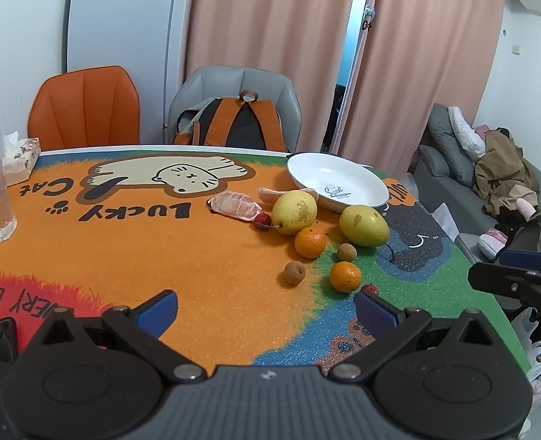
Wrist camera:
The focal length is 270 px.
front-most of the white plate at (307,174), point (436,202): the white plate at (307,174)
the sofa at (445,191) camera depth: 165.4 cm
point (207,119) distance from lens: 82.1 cm
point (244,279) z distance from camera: 31.9 cm
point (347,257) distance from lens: 36.3 cm
